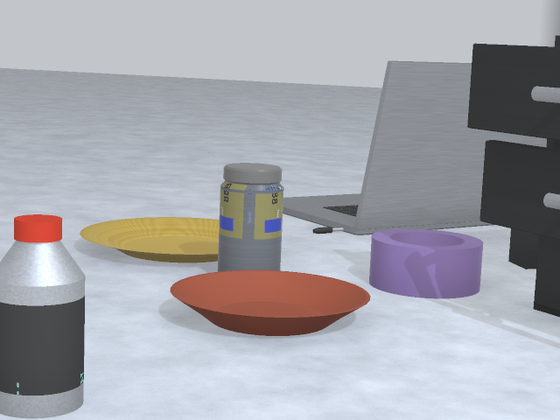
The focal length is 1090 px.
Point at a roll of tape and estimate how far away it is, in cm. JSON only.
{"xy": [425, 263], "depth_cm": 104.6}
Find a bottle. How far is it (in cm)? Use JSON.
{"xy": [40, 323], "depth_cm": 67.7}
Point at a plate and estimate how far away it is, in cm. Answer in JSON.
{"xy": [269, 300], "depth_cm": 99.7}
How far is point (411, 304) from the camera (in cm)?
102.2
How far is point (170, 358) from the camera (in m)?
0.82
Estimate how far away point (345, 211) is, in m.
1.47
